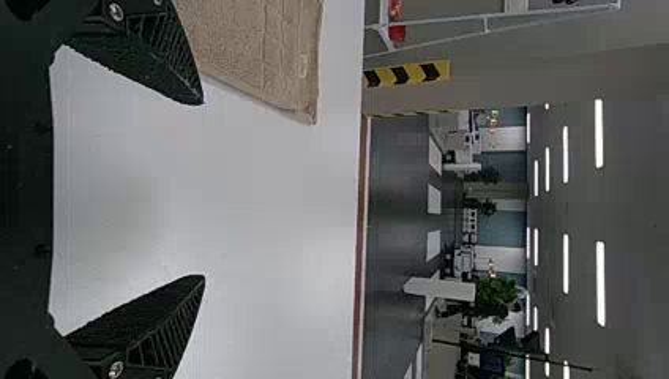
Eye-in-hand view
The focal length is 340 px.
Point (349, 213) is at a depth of 0.6 meters.
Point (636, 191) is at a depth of 4.1 meters.
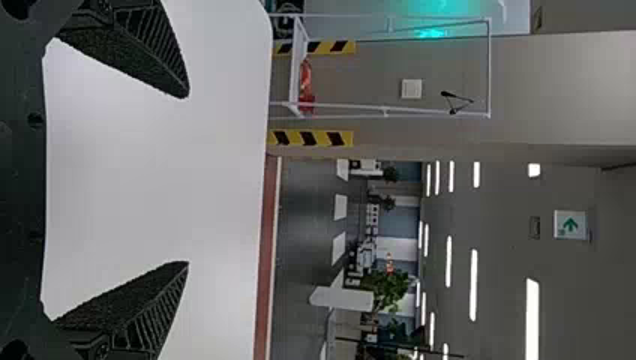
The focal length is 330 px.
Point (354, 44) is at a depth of 2.2 meters.
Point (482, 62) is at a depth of 2.0 meters.
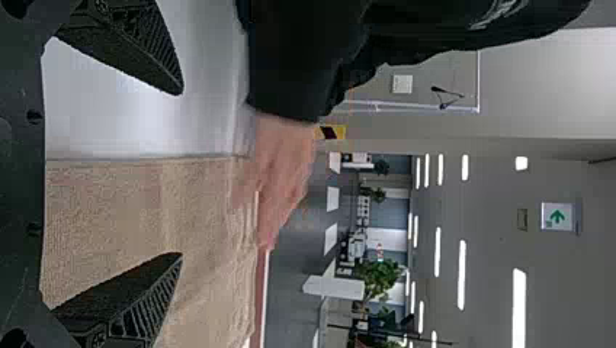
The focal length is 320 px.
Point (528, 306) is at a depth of 3.4 meters.
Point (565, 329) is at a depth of 2.7 meters.
